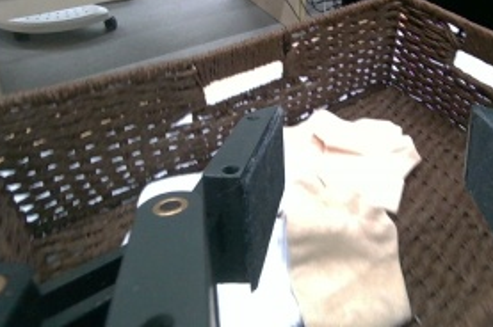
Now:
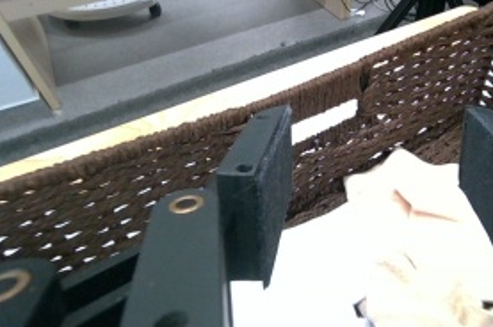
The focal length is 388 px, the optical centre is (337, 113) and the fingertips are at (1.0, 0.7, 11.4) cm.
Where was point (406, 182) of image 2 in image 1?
[325, 132]
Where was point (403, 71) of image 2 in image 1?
[318, 42]
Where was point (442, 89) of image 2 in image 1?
[354, 60]
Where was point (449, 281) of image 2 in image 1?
[350, 192]
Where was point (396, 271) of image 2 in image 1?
[308, 187]
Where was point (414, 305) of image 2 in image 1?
[321, 208]
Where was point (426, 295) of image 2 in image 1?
[331, 203]
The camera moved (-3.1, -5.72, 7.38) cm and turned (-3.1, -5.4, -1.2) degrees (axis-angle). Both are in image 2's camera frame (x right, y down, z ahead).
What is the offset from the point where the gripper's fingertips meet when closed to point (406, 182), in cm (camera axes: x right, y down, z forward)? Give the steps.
Match in image 1: (325, 132)
Lens distortion: small
Without the rotation = (325, 132) rotated by (3.1, 5.4, 1.2) degrees = (361, 111)
Shift in y = 111 - 182 = -71 px
Pixels from centre = 111 - 113 = -2 px
Depth = (focal length × move down - pixels from centre × move ahead) / shift = (388 × (-5.72) - (-2) × 7.38) / (-71) = (-2219.36 - (-14.76)) / (-71) = -2204.6 / (-71) = 31.1 cm
Right of the camera = (x - centre x) × depth / focal length = (406 - 337) × 31.1 / 388 = 5.5 cm
Down from the camera = (y - centre y) × depth / focal length = (182 - 113) × 31.1 / 388 = 5.5 cm
From the fingertips = (right, down, depth) - fingertips = (5.5, 5.5, 31.1) - (1.0, 0.7, 11.4) = (4.5, 4.8, 19.7) cm
Would closing now pinch that exact spot? no
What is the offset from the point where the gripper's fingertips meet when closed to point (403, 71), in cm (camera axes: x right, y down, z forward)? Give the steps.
Match in image 1: (318, 42)
Lens distortion: small
Without the rotation = (318, 42) rotated by (3.1, 5.4, 1.2) degrees = (356, 20)
Shift in y = 20 - 71 = -51 px
Pixels from centre = 20 - 113 = -93 px
Depth = (focal length × move down - pixels from centre × move ahead) / shift = (388 × (-5.72) - (-93) × 7.38) / (-51) = (-2219.36 - (-686.34)) / (-51) = -1533.02 / (-51) = 30.1 cm
Right of the camera = (x - centre x) × depth / focal length = (403 - 337) × 30.1 / 388 = 5.1 cm
Down from the camera = (y - centre y) × depth / focal length = (71 - 113) × 30.1 / 388 = -3.3 cm
From the fingertips = (right, down, depth) - fingertips = (5.1, -3.3, 30.1) - (1.0, 0.7, 11.4) = (4.1, -4.0, 18.7) cm
Would closing now pinch that exact spot? no
